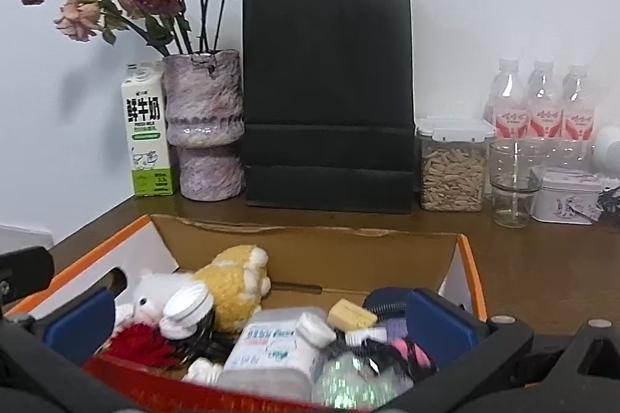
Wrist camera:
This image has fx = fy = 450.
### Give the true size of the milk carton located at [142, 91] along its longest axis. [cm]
Roughly 23.3cm at its longest.

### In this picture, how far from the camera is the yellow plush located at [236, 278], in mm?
It's 368mm away.

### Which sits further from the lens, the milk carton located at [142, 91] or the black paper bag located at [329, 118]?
It would be the milk carton.

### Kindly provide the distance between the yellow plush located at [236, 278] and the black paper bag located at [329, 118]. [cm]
About 33.9cm, straight-line.

